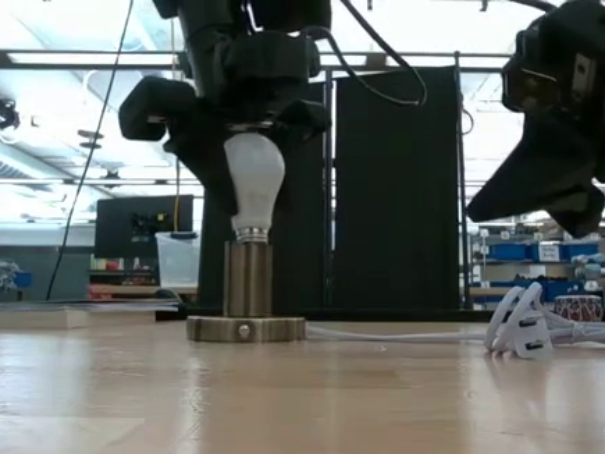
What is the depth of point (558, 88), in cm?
31.4
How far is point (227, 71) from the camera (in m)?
0.357
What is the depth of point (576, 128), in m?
0.270
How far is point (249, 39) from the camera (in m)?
0.337
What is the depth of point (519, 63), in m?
0.319
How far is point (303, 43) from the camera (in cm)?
34.9
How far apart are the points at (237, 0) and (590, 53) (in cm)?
29.1
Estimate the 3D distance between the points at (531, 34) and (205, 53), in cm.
24.8
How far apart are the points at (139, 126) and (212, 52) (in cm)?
9.2
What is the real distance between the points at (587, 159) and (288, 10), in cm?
27.0
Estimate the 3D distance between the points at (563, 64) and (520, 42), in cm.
3.4
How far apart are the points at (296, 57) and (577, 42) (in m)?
0.193
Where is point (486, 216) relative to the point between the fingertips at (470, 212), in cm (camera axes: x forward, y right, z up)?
-0.3, 0.9, -0.3
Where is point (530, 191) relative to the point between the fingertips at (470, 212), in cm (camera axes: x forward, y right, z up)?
-2.3, 3.0, 1.1
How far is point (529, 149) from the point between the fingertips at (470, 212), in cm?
5.4
